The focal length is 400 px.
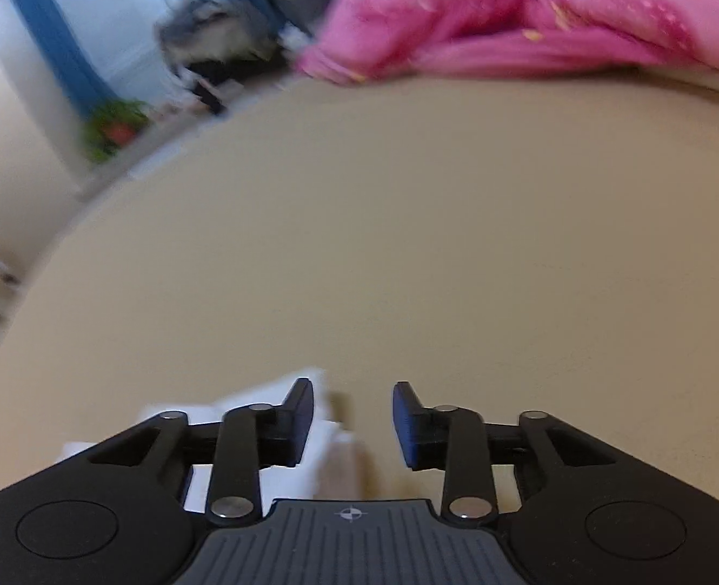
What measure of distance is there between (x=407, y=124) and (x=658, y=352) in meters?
0.512

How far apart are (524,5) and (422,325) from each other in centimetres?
72.0

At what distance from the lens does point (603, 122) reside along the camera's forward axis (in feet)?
1.330

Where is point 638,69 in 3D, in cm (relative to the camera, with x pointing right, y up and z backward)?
(47.2, 37.6, -48.7)

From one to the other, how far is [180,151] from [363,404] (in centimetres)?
128.7

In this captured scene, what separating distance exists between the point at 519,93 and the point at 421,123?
0.550 feet

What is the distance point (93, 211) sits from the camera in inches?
49.98

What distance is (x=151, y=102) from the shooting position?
2.004m

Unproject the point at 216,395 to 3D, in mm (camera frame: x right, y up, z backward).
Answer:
(-120, -86, -320)

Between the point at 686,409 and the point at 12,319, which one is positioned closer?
the point at 686,409

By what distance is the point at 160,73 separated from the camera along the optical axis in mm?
2057

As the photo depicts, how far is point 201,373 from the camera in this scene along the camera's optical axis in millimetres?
348

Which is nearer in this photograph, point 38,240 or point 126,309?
point 126,309

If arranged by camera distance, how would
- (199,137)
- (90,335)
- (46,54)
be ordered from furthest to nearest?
1. (46,54)
2. (199,137)
3. (90,335)

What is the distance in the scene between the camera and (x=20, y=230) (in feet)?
5.293

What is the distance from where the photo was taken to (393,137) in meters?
0.574

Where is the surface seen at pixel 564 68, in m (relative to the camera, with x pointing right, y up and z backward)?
(0.338, 0.368, -0.534)

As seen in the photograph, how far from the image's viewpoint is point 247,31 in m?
1.805

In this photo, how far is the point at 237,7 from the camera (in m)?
1.760

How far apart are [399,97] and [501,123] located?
0.303 meters

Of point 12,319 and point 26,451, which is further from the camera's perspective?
point 12,319

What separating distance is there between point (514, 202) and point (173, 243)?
0.526m

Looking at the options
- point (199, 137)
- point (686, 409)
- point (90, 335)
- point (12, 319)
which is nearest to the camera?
point (686, 409)
